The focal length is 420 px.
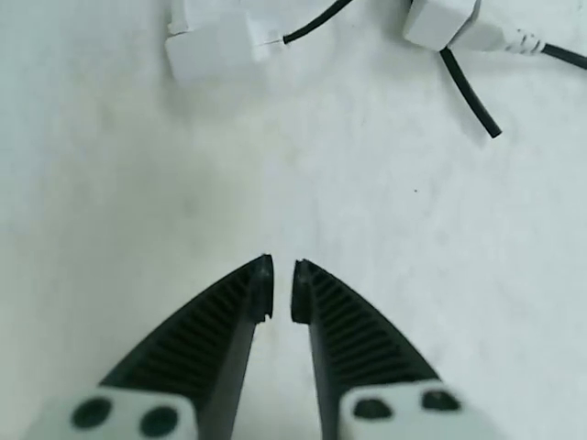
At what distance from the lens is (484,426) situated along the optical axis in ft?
0.235

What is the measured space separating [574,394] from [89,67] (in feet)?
0.988

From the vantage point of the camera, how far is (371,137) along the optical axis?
21.0 centimetres

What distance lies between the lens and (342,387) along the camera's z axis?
8.3 cm

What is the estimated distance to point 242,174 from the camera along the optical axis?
221 mm

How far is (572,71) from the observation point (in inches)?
7.69

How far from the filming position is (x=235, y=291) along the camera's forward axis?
0.382 feet

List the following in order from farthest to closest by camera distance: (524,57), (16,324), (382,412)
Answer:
(16,324), (524,57), (382,412)

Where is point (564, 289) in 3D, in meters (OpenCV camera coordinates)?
(0.130, 0.036, 0.197)

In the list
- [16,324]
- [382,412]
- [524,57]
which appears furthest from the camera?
[16,324]

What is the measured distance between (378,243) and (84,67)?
0.618ft

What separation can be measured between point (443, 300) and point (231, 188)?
0.122 metres

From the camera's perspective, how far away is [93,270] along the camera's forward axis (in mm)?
233

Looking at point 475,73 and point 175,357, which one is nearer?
point 175,357

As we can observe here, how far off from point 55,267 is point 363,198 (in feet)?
0.577

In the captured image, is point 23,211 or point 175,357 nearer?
point 175,357

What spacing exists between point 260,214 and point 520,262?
0.423 feet

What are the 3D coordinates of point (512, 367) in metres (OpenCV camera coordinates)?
(0.108, 0.074, 0.201)

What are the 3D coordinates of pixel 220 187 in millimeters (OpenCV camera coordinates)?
(-36, -14, 222)

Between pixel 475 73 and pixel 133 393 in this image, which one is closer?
pixel 133 393

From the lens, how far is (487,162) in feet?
0.662

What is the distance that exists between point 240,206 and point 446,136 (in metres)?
0.109

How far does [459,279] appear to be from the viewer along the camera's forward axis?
0.204m
